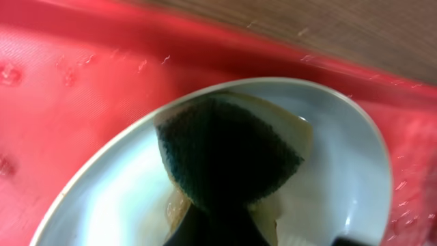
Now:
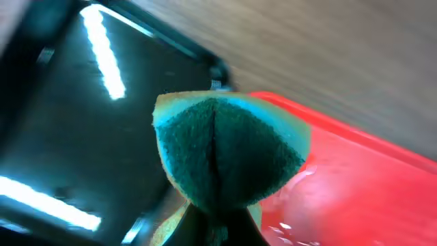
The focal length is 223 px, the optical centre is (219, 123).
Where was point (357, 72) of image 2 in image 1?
out of view
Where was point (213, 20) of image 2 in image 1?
out of view
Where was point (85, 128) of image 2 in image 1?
out of view
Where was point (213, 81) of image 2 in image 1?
out of view
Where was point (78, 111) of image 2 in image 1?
out of view
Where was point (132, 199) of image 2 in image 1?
out of view
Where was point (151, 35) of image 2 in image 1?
out of view
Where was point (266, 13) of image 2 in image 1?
out of view
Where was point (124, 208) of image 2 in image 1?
out of view
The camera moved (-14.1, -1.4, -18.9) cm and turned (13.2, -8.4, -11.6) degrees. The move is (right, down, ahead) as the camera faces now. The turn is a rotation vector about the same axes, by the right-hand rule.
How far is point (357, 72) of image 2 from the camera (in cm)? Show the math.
Same point in image 1: out of view, so can't triangulate
Estimated depth ≈ 28.6 cm
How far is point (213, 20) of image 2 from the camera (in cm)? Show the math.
Same point in image 1: out of view, so can't triangulate
Estimated depth ≈ 25.0 cm
